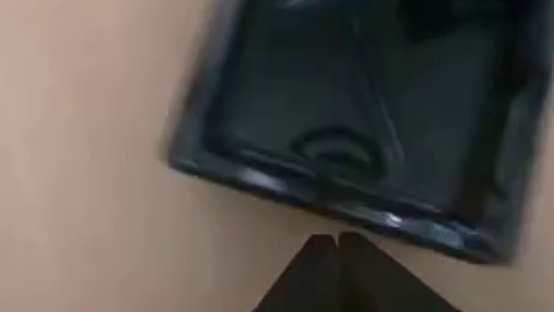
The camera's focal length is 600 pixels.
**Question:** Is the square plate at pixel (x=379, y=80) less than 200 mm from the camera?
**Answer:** yes

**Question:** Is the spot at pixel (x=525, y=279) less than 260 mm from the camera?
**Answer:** yes

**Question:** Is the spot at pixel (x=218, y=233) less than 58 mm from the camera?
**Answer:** no

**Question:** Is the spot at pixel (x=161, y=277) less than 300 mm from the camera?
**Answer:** yes

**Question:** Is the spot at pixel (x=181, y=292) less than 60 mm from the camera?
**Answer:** no

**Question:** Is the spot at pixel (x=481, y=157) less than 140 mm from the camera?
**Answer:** yes

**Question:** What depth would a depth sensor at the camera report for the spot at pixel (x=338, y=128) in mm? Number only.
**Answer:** 112

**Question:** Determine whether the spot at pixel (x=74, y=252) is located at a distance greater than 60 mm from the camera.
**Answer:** yes

